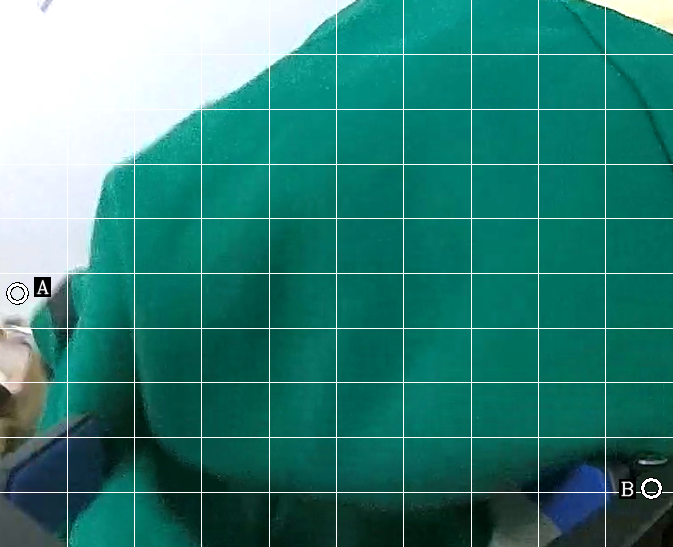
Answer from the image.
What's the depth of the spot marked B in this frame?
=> It's about 0.08 meters away.
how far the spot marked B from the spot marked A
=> That's roughly 2.23 meters.
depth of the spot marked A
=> I'd say 2.02 meters.
